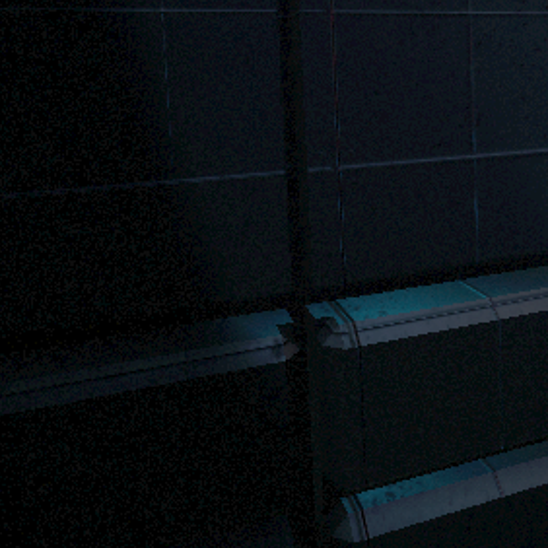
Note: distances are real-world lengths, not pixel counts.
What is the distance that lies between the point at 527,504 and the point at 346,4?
9.04 ft

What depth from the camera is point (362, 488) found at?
324cm

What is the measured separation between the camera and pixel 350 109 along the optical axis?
2.91m

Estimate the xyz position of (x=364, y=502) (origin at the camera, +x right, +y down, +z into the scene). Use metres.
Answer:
(0.48, 1.10, 3.38)

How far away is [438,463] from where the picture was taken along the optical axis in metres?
3.25

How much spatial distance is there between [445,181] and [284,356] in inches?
45.8

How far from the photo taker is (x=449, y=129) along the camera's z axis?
3.03m

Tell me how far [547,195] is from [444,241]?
67 centimetres

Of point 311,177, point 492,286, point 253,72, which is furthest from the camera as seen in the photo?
point 492,286

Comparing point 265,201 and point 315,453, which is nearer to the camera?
point 265,201

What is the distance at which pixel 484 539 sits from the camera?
135 inches

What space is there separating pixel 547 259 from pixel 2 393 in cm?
280

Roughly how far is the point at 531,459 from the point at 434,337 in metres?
1.03

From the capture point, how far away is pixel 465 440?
10.7 ft

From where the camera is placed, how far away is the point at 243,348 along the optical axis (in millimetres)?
2970

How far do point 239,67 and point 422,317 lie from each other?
1491 millimetres

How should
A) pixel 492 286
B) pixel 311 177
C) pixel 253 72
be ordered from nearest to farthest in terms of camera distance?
1. pixel 253 72
2. pixel 311 177
3. pixel 492 286

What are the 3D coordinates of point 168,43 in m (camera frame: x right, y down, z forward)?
(-0.46, -1.01, 2.70)

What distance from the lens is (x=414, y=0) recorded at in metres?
2.82

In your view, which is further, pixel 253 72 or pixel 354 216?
pixel 354 216

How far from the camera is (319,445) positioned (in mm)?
3376

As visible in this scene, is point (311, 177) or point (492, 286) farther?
point (492, 286)

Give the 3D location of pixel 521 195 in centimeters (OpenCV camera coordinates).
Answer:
(134, -41, 320)
